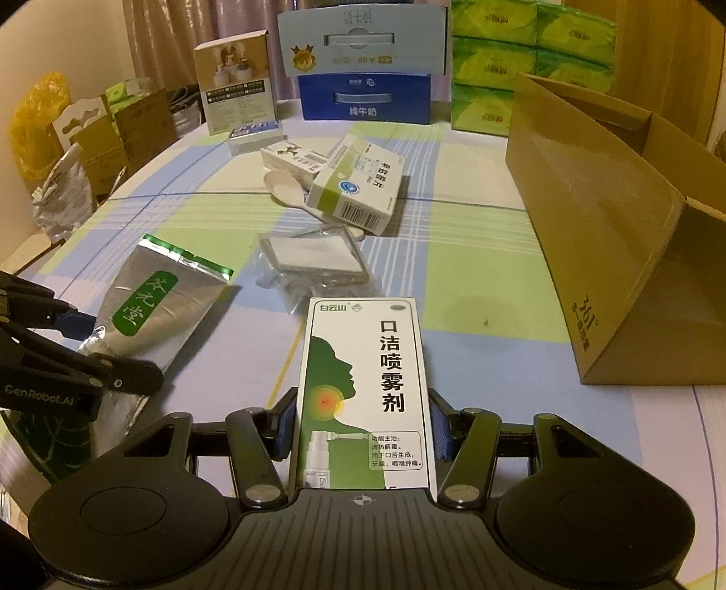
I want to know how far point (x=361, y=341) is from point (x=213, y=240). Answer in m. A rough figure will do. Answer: 0.23 metres
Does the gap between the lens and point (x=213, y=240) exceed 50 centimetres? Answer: no
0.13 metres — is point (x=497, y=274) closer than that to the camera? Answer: no
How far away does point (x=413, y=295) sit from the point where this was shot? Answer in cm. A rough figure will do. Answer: 24 centimetres
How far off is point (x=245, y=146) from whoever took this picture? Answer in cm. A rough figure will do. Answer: 45 centimetres
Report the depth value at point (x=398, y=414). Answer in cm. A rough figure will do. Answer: 12 centimetres
